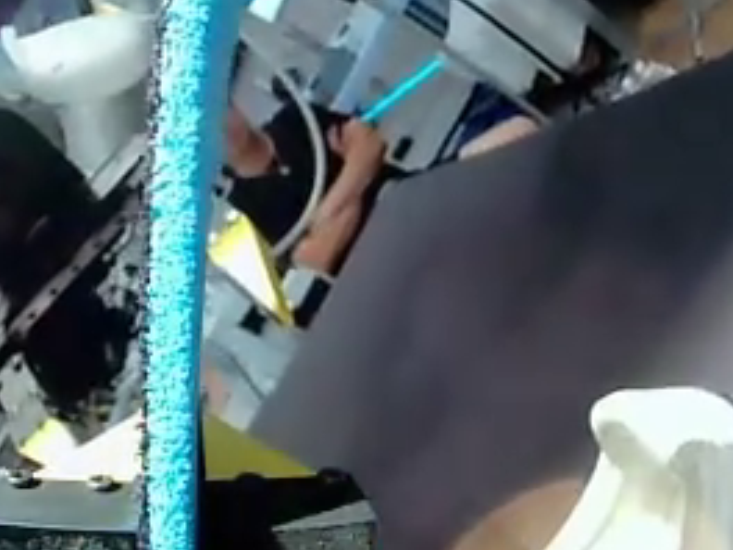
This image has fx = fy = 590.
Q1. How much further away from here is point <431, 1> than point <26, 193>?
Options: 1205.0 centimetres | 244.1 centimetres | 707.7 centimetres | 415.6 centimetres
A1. 244.1 centimetres

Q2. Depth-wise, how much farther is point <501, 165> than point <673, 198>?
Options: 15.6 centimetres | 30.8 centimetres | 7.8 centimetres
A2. 30.8 centimetres

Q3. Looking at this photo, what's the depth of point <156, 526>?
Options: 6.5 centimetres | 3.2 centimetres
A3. 6.5 centimetres

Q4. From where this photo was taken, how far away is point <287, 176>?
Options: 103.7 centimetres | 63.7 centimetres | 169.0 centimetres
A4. 169.0 centimetres

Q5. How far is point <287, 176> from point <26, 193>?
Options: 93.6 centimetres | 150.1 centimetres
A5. 150.1 centimetres

